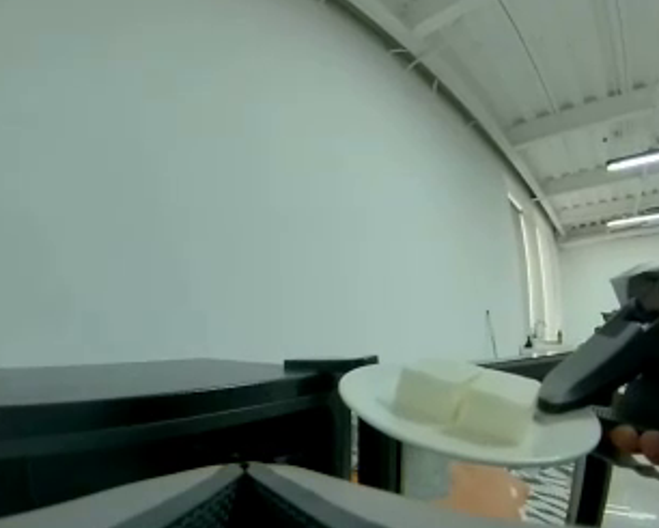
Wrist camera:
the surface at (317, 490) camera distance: 8 centimetres.
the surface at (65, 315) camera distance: 52 centimetres.
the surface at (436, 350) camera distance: 165 centimetres.
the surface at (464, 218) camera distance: 223 centimetres.
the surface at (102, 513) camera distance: 5 centimetres.
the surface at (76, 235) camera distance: 57 centimetres.
